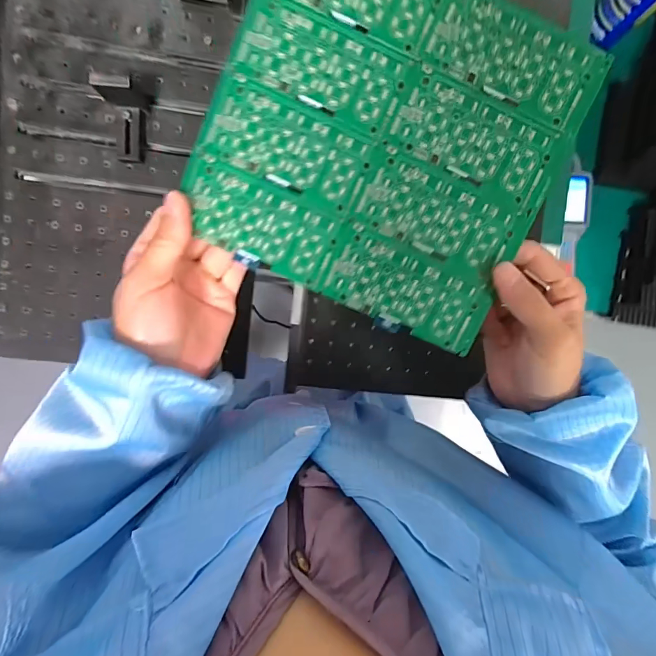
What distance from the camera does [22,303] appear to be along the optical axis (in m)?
0.390

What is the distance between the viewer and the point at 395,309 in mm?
253

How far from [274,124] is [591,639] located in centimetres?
31.1

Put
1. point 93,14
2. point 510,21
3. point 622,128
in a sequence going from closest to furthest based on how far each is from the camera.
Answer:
1. point 510,21
2. point 93,14
3. point 622,128

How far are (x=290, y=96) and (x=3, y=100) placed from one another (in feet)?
0.985

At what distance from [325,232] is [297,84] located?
85mm

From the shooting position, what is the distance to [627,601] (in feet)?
0.729

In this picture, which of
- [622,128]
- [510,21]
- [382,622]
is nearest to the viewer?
[382,622]

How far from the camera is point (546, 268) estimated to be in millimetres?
248

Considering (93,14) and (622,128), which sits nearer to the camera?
(93,14)

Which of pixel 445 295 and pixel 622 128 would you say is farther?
pixel 622 128

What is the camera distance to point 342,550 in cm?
19.8

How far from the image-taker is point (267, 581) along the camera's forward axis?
0.188 metres

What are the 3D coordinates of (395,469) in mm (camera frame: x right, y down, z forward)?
(48, 98, 272)

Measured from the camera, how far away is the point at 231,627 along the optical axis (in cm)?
17.1

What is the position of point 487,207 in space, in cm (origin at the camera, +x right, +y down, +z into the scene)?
(9.7, -7.3, 24.2)

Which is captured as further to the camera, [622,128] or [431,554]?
[622,128]

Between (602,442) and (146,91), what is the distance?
1.530ft

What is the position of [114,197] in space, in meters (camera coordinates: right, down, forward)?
(-0.197, -0.121, 0.391)

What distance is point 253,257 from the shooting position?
25.5 centimetres

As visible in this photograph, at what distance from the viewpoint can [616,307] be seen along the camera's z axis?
0.612 metres

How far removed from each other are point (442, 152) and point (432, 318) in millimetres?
100

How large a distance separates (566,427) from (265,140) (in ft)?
0.863
